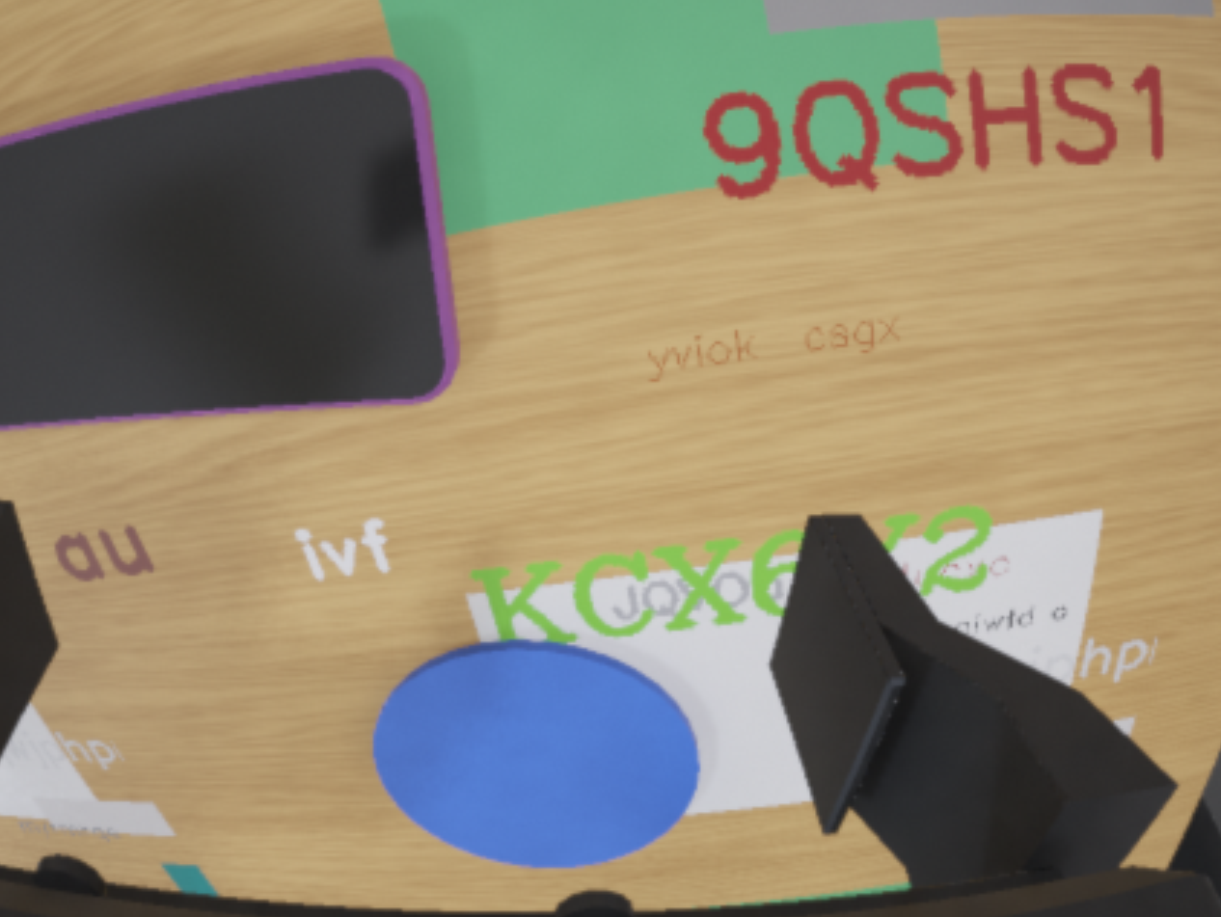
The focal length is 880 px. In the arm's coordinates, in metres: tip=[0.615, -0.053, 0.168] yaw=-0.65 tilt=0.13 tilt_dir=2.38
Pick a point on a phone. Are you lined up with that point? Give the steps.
Phone: pixel (177, 258)
Where the gripper would land: (501, 314)
Gap right in the image ≈ -0.067 m
Gap up in the image ≈ 0.013 m
Image right, in the arm's axes = (cos(yaw), sin(yaw)) = (cos(-0.65), sin(-0.65)) = (0.796, -0.605)
Image up, in the arm's axes = (-sin(yaw), cos(yaw)) = (0.605, 0.796)
Move = gap right * image right + gap up * image up = -0.067 * (0.796, -0.605) + 0.013 * (0.605, 0.796) = (-0.045, 0.051) m
New position = tip + move = (0.615, -0.053) + (-0.045, 0.051) = (0.570, -0.002) m
Length of the move = sqrt((-0.045)^2 + 0.051^2) = 0.068 m
Lined up (within 0.02 m)? 0.068 >= 0.02, so no
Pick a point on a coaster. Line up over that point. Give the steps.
Coaster: pixel (536, 753)
Where the gripper would land: (501, 314)
Gap right in the image ≈ 0.013 m
Gap up in the image ≈ -0.122 m
Image right, in the arm's axes = (cos(yaw), sin(yaw)) = (cos(-0.65), sin(-0.65)) = (0.796, -0.605)
Image up, in the arm's axes = (-sin(yaw), cos(yaw)) = (0.605, 0.796)
Move = gap right * image right + gap up * image up = 0.013 * (0.796, -0.605) + (-0.122) * (0.605, 0.796) = (-0.063, -0.105) m
New position = tip + move = (0.615, -0.053) + (-0.063, -0.105) = (0.552, -0.158) m
Length of the move = sqrt((-0.063)^2 + (-0.105)^2) = 0.122 m
Lined up already (within 0.02 m)? 0.122 >= 0.02, so no
